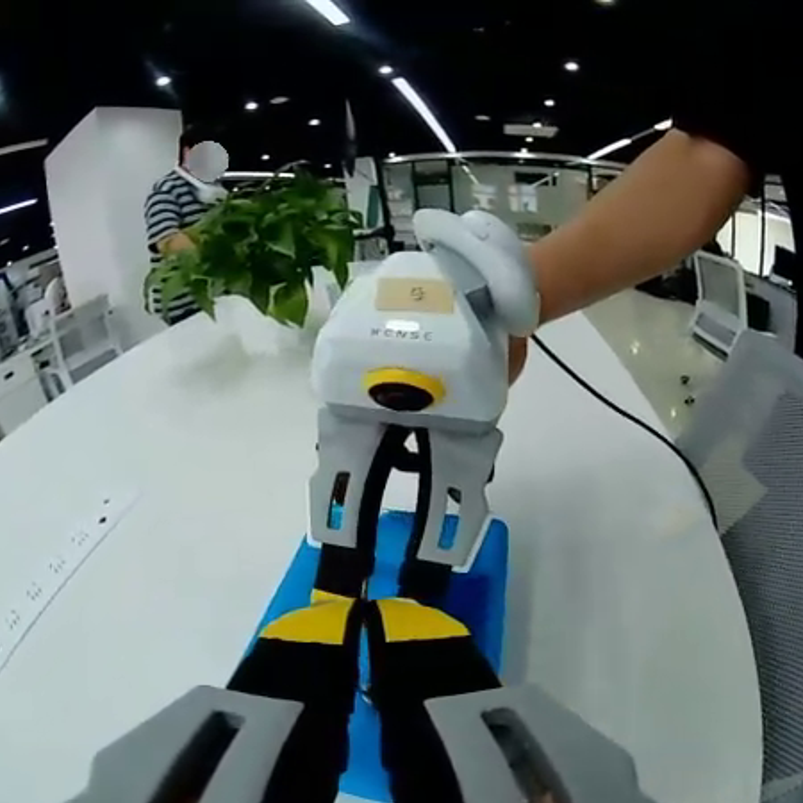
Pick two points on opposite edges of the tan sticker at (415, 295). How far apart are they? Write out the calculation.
True size ~ 2.5 cm
Edges: (377, 293), (454, 297)
Apparent size = sqrt((454 - 377)**2 + (297 - 293)**2) = 77 px
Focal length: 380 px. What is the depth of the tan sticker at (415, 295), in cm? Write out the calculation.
Depth = focal length * true size / apparent size = 380 * 2.5 / 77 = 12.3 cm
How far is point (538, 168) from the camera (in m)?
4.39
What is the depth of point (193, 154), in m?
1.10
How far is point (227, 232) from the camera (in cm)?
53.1
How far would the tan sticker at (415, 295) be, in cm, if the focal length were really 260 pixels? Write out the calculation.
Depth = focal length * true size / apparent size = 260 * 2.5 / 77 = 8.4 cm
